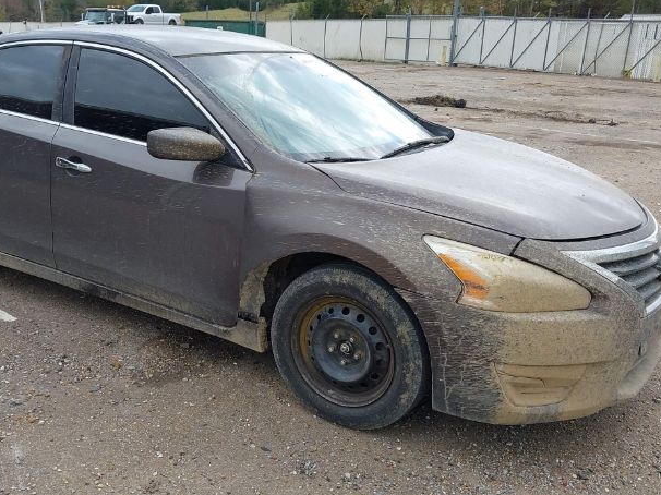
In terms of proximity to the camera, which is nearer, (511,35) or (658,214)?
(658,214)

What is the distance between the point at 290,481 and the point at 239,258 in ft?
3.30

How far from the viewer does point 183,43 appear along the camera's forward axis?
3.71m

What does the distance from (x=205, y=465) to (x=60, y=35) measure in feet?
8.59

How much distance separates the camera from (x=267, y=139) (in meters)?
3.24

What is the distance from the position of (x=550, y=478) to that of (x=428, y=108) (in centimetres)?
1331

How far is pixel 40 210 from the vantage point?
12.4ft

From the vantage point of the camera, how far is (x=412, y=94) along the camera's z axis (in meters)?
19.0

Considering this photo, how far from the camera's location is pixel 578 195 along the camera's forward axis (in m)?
3.24

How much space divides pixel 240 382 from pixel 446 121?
35.6ft

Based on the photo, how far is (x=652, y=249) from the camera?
10.2 feet

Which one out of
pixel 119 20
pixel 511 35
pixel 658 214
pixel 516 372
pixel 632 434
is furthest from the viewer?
pixel 119 20

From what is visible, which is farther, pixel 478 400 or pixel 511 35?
pixel 511 35

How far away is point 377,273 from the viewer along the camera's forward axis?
9.25 ft

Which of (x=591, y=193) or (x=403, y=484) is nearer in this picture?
(x=403, y=484)

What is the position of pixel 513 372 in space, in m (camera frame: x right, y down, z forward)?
(0.70, 0.48, 2.72)

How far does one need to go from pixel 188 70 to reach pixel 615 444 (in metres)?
2.63

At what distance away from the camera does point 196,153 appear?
3.11 meters

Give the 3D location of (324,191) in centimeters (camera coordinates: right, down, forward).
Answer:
(-3, -24, 300)

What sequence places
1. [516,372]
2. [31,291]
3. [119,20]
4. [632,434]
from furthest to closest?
[119,20] > [31,291] > [632,434] > [516,372]

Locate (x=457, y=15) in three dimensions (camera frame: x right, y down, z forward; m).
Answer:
(5.96, -10.95, 33.44)

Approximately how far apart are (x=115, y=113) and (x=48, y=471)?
181 centimetres

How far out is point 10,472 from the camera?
2.66 m
